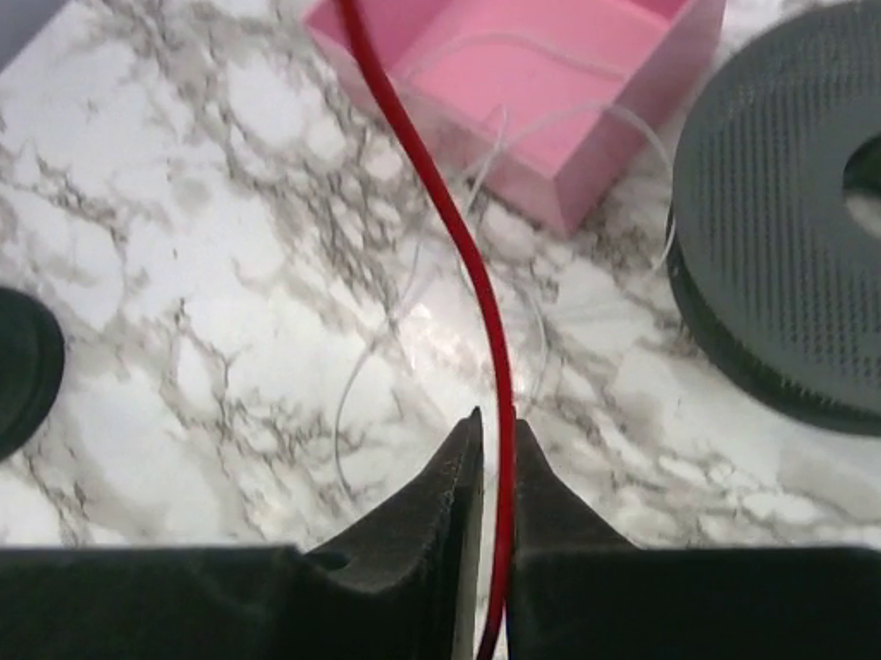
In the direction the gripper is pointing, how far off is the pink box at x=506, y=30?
33.4 centimeters
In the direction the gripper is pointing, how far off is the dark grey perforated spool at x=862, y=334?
9.7 centimeters
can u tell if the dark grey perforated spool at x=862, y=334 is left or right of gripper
right
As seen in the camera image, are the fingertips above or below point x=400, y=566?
above
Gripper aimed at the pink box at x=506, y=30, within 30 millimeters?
no
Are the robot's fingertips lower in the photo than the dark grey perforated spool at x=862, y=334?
yes
